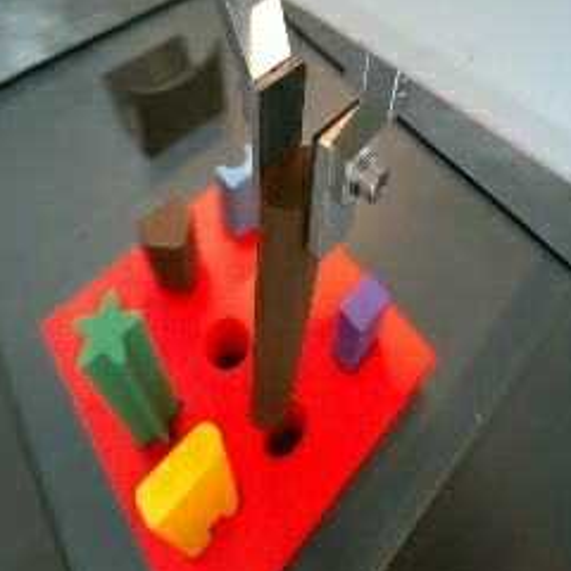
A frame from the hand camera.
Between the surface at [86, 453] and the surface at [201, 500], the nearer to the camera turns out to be the surface at [201, 500].
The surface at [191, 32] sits 579mm from the camera.
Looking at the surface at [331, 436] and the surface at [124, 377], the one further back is the surface at [331, 436].
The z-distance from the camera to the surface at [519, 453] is 259mm.
